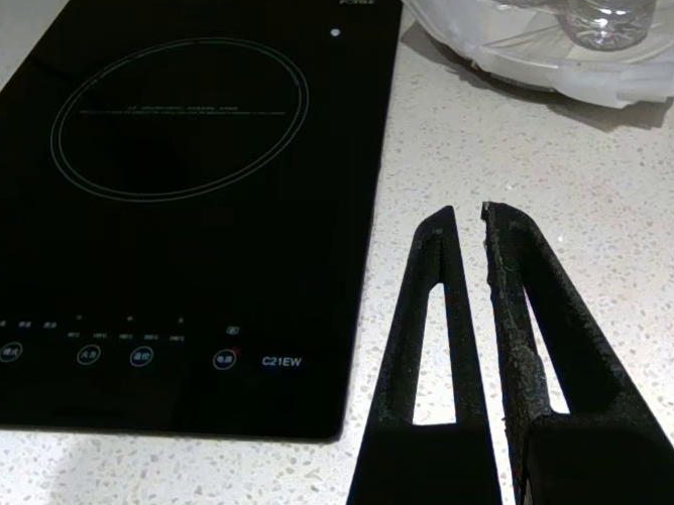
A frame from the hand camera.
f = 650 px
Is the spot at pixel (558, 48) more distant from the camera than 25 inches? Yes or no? No.
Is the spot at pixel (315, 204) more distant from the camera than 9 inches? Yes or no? Yes.
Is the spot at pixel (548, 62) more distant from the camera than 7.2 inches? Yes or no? Yes.
